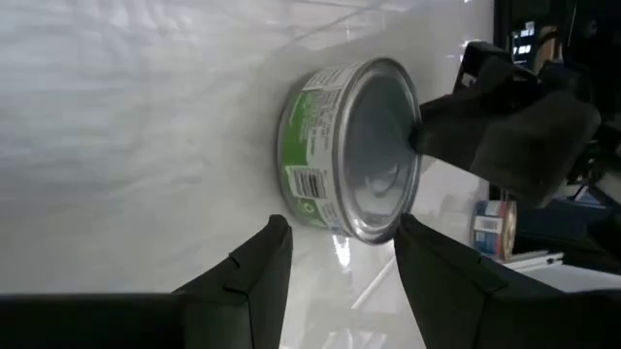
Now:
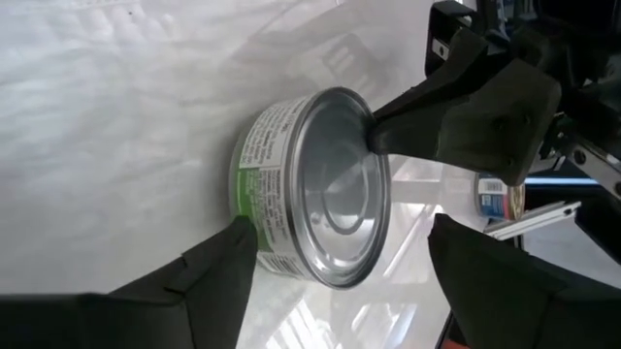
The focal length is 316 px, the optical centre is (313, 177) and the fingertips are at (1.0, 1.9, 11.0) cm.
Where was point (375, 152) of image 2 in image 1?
[415, 150]
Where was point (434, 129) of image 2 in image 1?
[475, 141]
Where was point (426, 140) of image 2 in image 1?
[466, 150]
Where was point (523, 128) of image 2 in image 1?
[558, 150]
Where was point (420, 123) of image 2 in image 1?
[464, 132]
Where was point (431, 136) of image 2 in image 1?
[471, 147]
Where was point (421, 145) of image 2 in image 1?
[460, 155]
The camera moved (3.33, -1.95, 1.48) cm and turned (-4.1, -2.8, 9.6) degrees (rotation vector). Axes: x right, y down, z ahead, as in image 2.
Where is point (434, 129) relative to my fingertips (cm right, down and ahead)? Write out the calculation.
Match in image 1: (475, 141)
Lens distortion: small
With the camera's turn undone = (475, 141) rotated by (4.1, 2.8, -9.6) degrees = (487, 88)
Shift in x = 487 - 434 = 53 px
Pixels from centre = 487 - 313 = 174 px
Depth = (focal length * move right - pixels from centre * move ahead) / shift = (316 * 3.33 - 174 * 1.48) / 53 = (1052.28 - 257.52) / 53 = 794.76 / 53 = 15.0 cm
Right of the camera = (x - centre x) * depth / focal length = (434 - 313) * 15.0 / 316 = 5.7 cm
Down from the camera = (y - centre y) * depth / focal length = (129 - 177) * 15.0 / 316 = -2.3 cm
Offset = (right, down, depth) - fingertips = (5.7, -2.3, 15.0) - (1.0, 1.9, 11.0) = (4.7, -4.2, 4.0) cm
Between the fingers? no
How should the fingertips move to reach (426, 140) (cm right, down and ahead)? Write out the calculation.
Match in image 1: (466, 150)
Lens distortion: small
With the camera's turn undone = (466, 150) rotated by (4.1, 2.8, -9.6) degrees = (479, 99)
Shift in x = 479 - 426 = 53 px
Pixels from centre = 479 - 313 = 166 px
Depth = (focal length * move right - pixels from centre * move ahead) / shift = (316 * 3.33 - 166 * 1.48) / 53 = (1052.28 - 245.68) / 53 = 806.6 / 53 = 15.2 cm
Right of the camera = (x - centre x) * depth / focal length = (426 - 313) * 15.2 / 316 = 5.4 cm
Down from the camera = (y - centre y) * depth / focal length = (140 - 177) * 15.2 / 316 = -1.8 cm
Offset = (right, down, depth) - fingertips = (5.4, -1.8, 15.2) - (1.0, 1.9, 11.0) = (4.4, -3.7, 4.2) cm
Between the fingers? no
